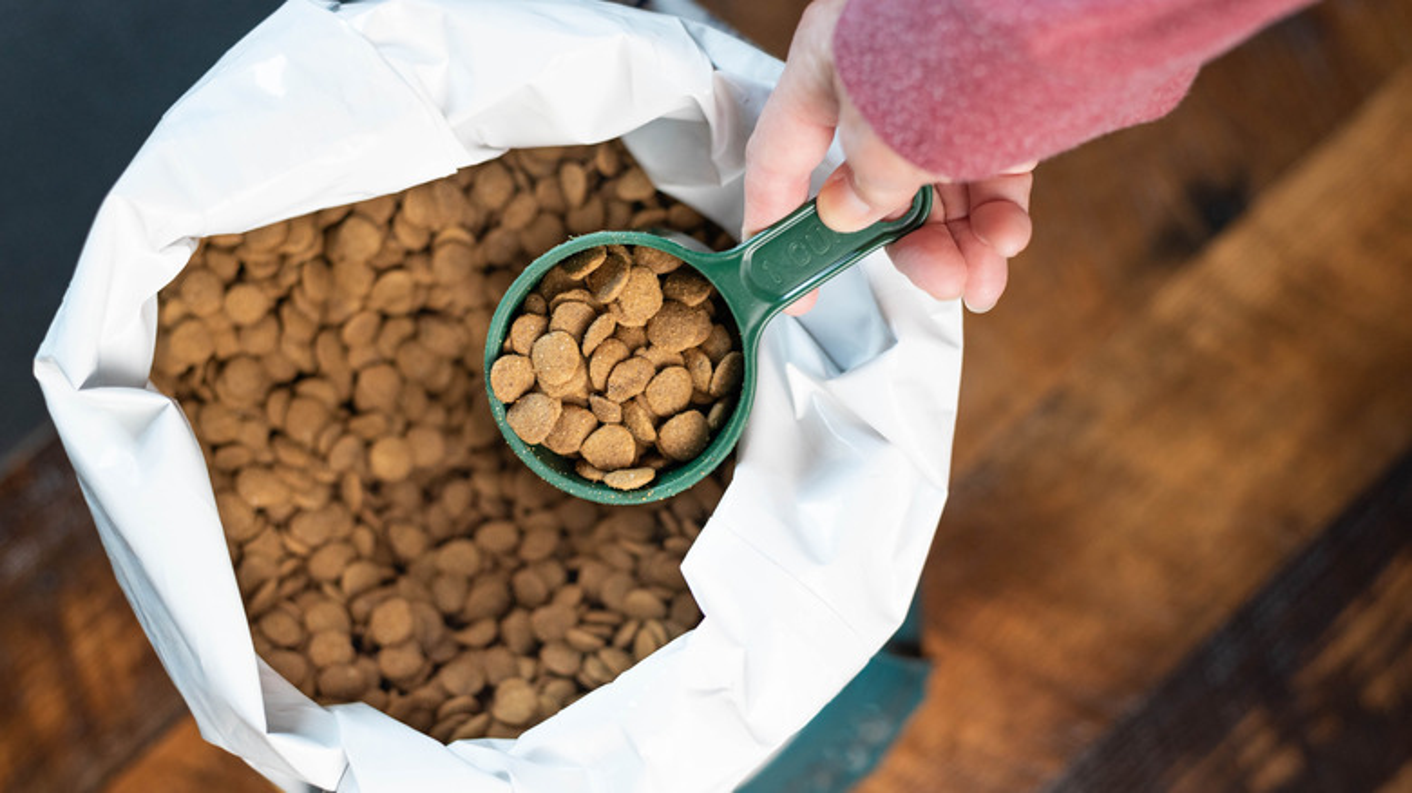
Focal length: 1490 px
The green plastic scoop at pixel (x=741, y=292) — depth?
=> 45.7 cm
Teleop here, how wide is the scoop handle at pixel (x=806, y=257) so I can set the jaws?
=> 2.2 cm
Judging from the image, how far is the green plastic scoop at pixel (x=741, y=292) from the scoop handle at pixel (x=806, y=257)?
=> 2.7 cm
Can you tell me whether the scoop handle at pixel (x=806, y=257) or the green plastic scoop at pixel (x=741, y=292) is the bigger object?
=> the green plastic scoop
